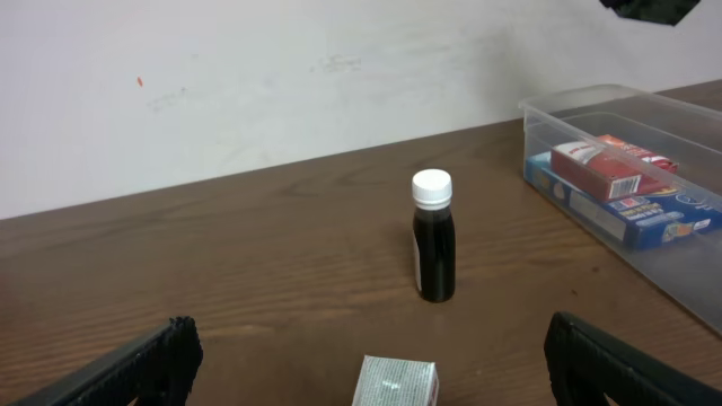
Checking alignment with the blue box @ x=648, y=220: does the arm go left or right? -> That's right.
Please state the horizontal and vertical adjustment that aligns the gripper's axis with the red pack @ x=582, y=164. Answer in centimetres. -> The sideways and vertical offset from the gripper's axis to the red pack @ x=582, y=164 is 21.6 centimetres to the right and 5.1 centimetres down.
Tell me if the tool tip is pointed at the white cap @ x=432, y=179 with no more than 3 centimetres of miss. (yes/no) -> No
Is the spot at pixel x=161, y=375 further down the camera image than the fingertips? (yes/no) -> Yes.
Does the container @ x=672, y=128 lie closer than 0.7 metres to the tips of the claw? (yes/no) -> Yes
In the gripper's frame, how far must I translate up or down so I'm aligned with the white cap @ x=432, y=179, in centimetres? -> It's 3.4 centimetres down.
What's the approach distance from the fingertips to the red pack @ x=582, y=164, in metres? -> 0.270 metres.
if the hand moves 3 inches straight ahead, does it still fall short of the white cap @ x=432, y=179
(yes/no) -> Yes
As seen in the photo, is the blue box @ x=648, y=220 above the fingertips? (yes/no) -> Yes.
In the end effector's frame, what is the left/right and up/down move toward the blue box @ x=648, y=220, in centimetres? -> Move the gripper 23.2 centimetres to the right and 7.0 centimetres down.
